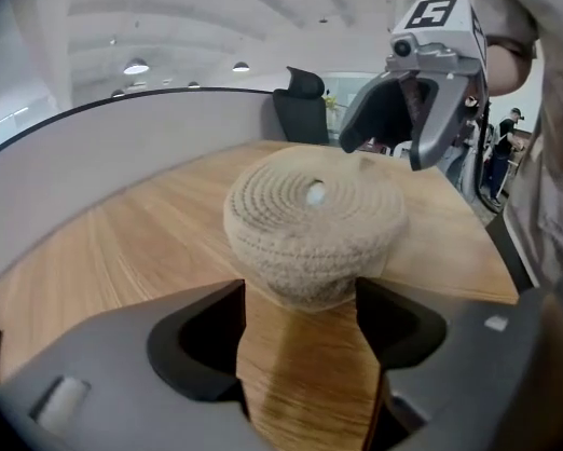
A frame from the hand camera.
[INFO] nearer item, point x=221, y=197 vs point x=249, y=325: point x=249, y=325
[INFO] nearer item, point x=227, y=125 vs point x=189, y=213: point x=189, y=213
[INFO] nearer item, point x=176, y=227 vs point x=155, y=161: point x=176, y=227
